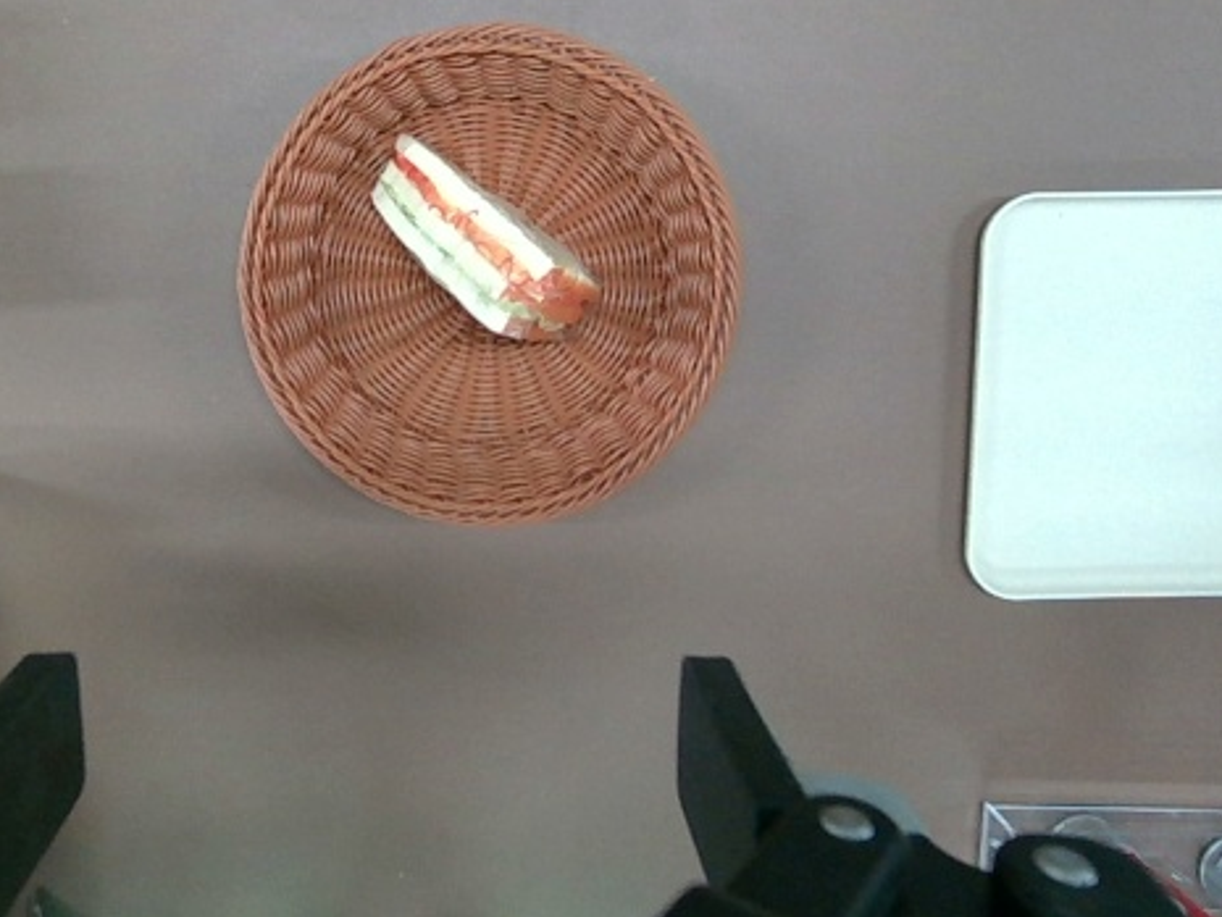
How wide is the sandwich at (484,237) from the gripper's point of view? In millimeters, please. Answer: Approximately 55mm.
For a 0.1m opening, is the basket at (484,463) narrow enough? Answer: No
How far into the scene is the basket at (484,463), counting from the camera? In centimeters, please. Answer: Around 64.2cm.
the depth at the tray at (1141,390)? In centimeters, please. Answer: Estimated at 65.6cm.
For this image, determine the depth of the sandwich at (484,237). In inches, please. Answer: The depth is 21.3in.
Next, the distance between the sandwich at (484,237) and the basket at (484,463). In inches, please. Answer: Somewhere around 6.5in.
